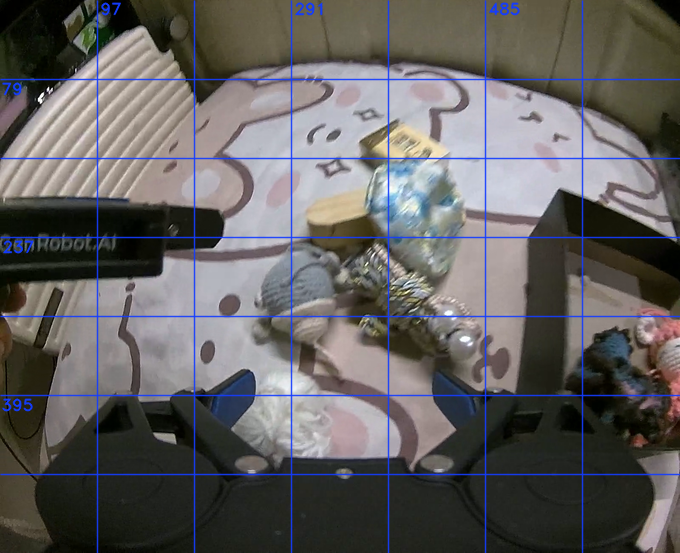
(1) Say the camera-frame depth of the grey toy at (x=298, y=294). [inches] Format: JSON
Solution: {"estimate_in": 8.1}
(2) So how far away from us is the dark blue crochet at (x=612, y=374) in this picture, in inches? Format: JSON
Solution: {"estimate_in": 5.6}
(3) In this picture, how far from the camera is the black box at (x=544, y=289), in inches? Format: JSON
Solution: {"estimate_in": 7.7}
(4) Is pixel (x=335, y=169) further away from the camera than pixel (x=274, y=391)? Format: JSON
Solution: {"estimate": true}
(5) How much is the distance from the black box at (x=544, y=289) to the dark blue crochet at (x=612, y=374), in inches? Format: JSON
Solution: {"estimate_in": 3.2}
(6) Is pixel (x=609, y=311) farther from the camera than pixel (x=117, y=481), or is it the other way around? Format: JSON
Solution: {"estimate": "pixel (x=609, y=311)"}
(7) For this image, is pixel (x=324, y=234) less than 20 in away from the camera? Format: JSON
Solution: {"estimate": true}
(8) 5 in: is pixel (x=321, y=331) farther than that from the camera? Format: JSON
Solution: {"estimate": true}
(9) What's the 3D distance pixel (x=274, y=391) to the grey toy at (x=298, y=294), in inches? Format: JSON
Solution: {"estimate_in": 2.6}
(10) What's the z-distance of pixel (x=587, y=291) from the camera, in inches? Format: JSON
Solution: {"estimate_in": 8.8}
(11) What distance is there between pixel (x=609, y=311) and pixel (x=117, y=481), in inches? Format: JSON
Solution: {"estimate_in": 13.1}
